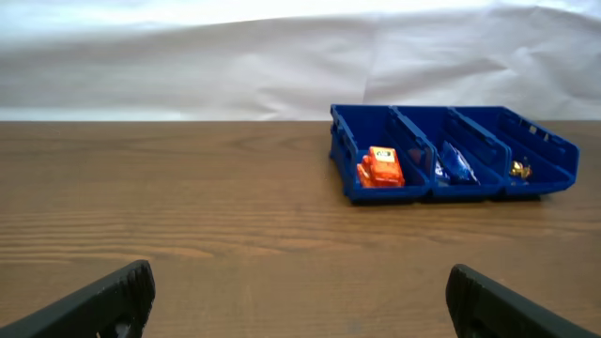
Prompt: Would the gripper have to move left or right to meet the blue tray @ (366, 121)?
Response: Right

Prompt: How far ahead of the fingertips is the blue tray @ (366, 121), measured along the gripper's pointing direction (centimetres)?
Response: 41.1 cm

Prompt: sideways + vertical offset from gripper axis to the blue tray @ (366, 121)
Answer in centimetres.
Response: 9.1 cm right; 7.6 cm down

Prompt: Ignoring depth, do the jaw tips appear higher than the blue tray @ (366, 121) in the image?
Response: No

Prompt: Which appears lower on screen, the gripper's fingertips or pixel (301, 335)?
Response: Pixel (301, 335)

